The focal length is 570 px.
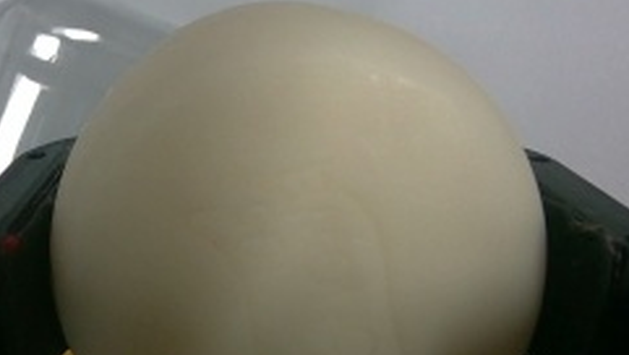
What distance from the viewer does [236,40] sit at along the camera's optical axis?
0.230ft

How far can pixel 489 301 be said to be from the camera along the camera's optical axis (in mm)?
78

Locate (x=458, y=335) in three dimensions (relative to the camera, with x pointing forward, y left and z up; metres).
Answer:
(0.077, -0.018, -0.020)

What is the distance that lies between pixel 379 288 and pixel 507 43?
0.459ft

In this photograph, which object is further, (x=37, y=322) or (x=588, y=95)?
(x=588, y=95)

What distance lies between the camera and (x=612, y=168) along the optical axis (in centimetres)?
19.9

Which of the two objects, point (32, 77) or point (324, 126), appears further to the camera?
point (32, 77)

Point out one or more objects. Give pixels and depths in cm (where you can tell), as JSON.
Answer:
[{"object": "cream-white ball", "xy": [296, 238], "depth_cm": 7.0}, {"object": "clear container", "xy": [6, 92]}]

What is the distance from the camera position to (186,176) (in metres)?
0.068

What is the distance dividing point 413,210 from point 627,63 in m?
0.154

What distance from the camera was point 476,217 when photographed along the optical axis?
0.246ft

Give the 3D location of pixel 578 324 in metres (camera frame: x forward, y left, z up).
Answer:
(0.079, -0.033, -0.019)

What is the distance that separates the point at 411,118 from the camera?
71mm

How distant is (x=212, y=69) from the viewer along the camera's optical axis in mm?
68

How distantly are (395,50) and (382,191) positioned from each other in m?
0.018

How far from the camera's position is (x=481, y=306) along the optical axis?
0.253ft

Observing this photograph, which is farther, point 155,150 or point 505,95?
point 505,95
